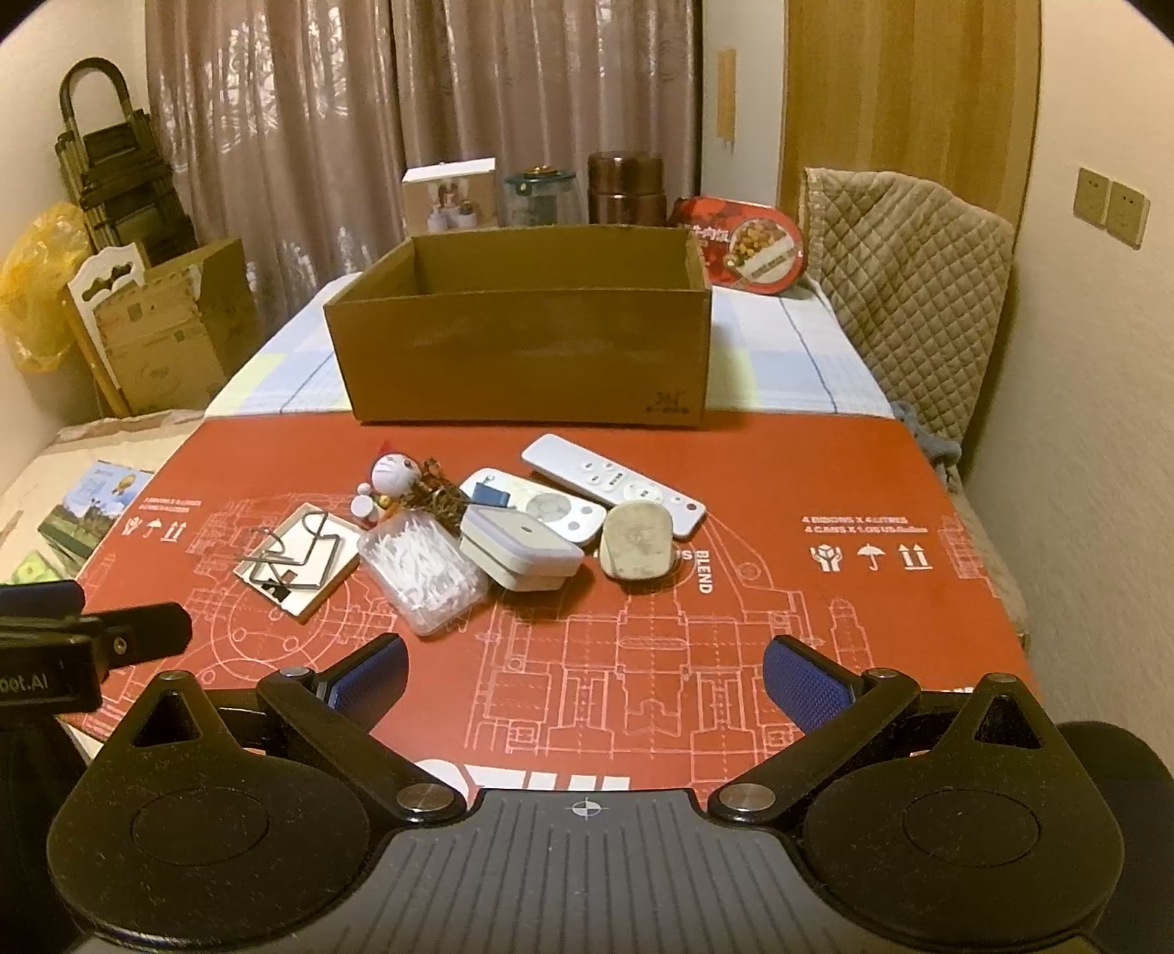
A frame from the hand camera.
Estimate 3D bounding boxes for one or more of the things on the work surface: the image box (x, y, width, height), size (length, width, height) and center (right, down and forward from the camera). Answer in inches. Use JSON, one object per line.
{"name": "white plastic box", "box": [460, 505, 124, 86], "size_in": [2.4, 1.9, 2.2], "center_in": [-1.6, 2.0, 13.2]}

